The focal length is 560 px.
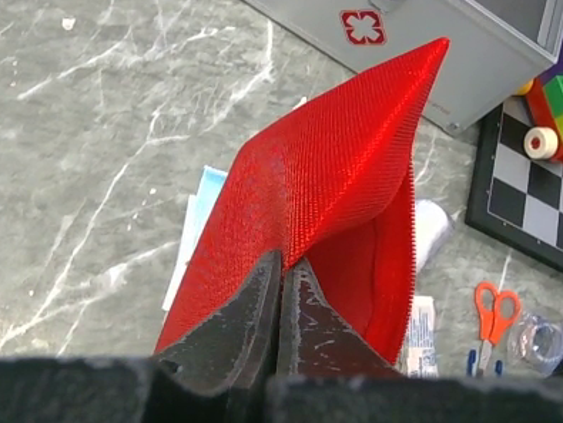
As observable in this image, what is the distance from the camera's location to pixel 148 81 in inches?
15.63

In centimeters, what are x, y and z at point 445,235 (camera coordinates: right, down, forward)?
(12.3, 1.8, 41.1)

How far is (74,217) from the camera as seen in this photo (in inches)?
13.69

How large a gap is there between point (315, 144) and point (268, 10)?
12.29 inches

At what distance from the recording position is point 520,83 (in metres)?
0.404

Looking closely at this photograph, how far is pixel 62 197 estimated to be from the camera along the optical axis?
0.349 meters

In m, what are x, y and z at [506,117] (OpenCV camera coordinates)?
(0.201, -0.084, 0.486)

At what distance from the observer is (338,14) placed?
42.1 centimetres

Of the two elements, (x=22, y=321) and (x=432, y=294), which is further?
(x=432, y=294)

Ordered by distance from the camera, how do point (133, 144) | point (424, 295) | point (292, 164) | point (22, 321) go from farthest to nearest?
point (424, 295), point (133, 144), point (22, 321), point (292, 164)

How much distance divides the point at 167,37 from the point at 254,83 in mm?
72

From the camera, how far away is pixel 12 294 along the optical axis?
0.321 metres

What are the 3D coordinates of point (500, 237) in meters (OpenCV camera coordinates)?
(0.178, 0.021, 0.443)

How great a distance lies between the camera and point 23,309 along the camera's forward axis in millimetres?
321

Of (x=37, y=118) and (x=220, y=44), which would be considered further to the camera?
(x=220, y=44)

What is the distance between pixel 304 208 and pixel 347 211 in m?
0.012

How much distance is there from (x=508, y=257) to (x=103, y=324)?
320 millimetres

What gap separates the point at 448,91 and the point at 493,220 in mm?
109

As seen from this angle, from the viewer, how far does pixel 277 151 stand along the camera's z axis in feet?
0.610

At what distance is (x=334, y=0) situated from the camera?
413mm

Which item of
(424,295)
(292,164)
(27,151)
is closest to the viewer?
(292,164)

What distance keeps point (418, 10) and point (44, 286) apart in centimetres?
30.5
